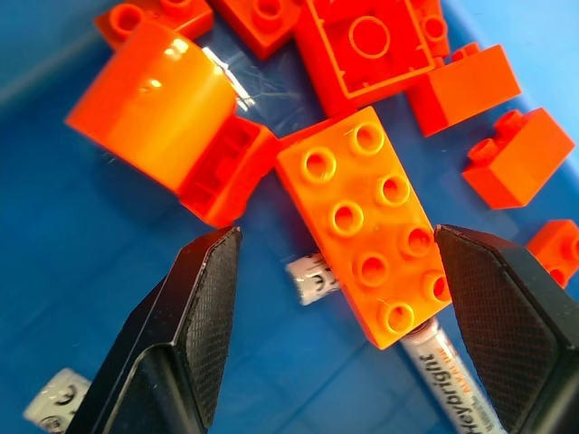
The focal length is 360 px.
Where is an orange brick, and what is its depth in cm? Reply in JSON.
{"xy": [342, 175], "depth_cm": 10.6}
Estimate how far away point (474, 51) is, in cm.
12.7
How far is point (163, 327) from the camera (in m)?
0.061
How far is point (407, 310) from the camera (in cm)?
10.7
